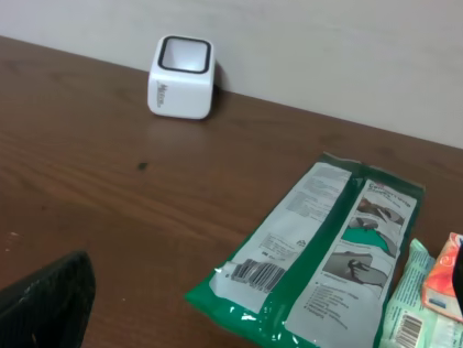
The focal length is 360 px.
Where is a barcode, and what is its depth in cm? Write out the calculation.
Pixel: (256, 274)
Edges: (236, 265), (277, 281)
Size in pixels = √((277 − 236)² + (281 − 265)²) = 44 px
Physical size ≈ 3.7 cm
Depth = focal length × physical size ÷ size in pixels = 360 × 3.7 ÷ 44 = 30.3 cm
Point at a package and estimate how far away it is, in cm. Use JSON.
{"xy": [294, 293], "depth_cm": 26.6}
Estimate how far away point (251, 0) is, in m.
0.556
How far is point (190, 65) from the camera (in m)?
0.514
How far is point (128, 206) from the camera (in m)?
0.346
